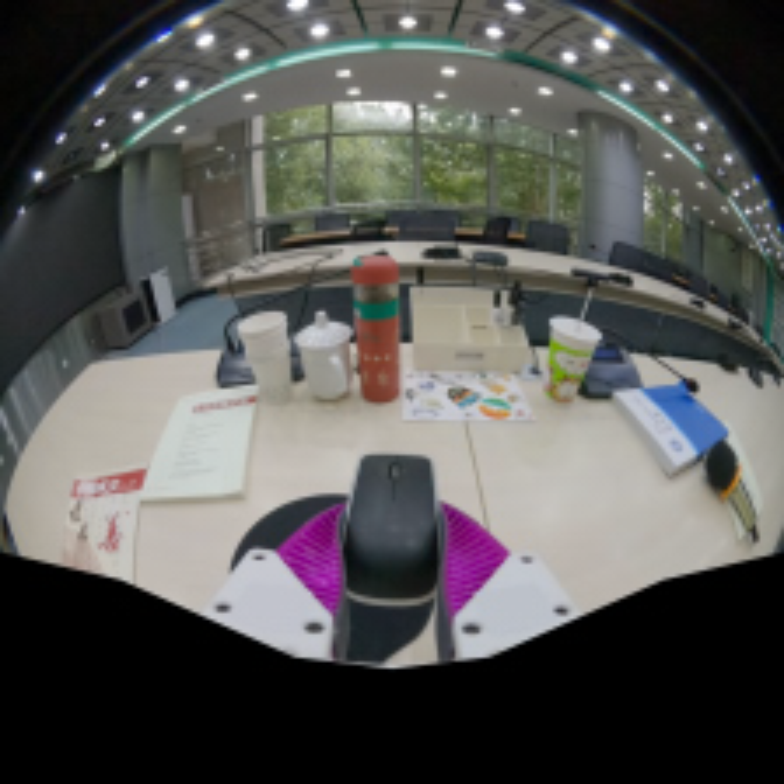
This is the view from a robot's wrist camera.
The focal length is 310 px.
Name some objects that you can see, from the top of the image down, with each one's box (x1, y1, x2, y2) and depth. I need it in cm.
- red thermos bottle: [350, 256, 399, 402], 38.7 cm
- beige storage box: [410, 287, 528, 371], 57.3 cm
- white lidded mug: [294, 312, 354, 399], 43.7 cm
- white paper cup: [238, 312, 287, 360], 42.8 cm
- white lidded mug: [238, 312, 290, 402], 43.0 cm
- white paper cup: [542, 315, 602, 402], 39.8 cm
- white paper cup: [248, 346, 290, 406], 46.8 cm
- sticker sheet: [402, 371, 536, 420], 51.4 cm
- white paper document: [144, 385, 259, 500], 39.0 cm

